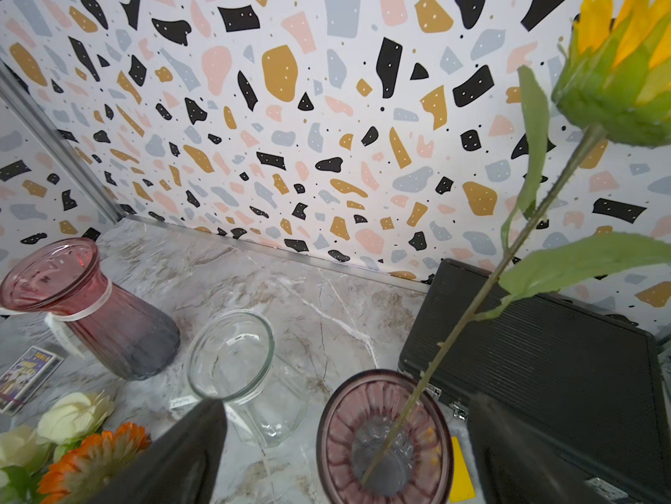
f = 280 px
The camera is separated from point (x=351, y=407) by 23cm.
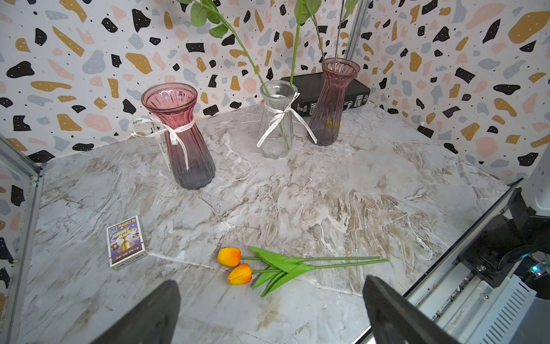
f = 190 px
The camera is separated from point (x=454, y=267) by 40cm.
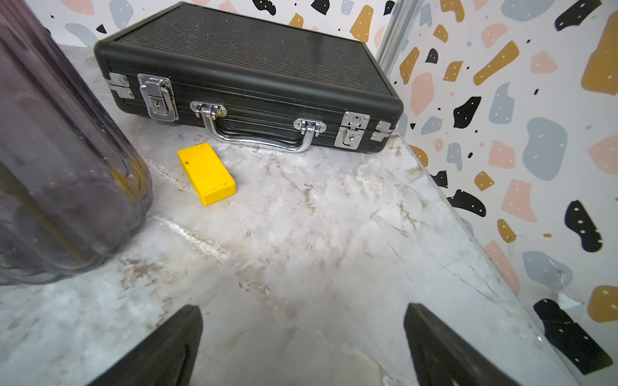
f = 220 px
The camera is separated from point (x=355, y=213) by 22cm.
